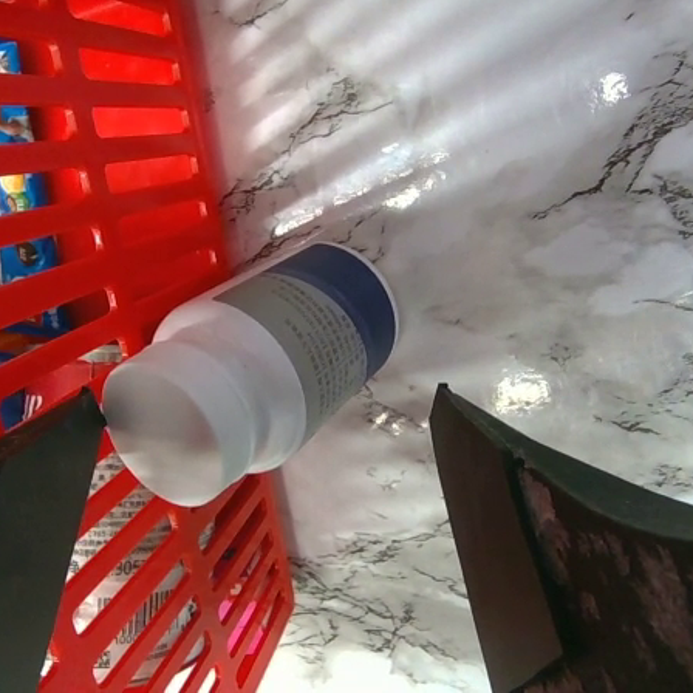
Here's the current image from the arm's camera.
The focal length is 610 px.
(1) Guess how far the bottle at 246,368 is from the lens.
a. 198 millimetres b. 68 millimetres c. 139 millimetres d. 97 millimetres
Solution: c. 139 millimetres
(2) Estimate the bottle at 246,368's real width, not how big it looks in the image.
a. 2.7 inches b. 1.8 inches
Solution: b. 1.8 inches
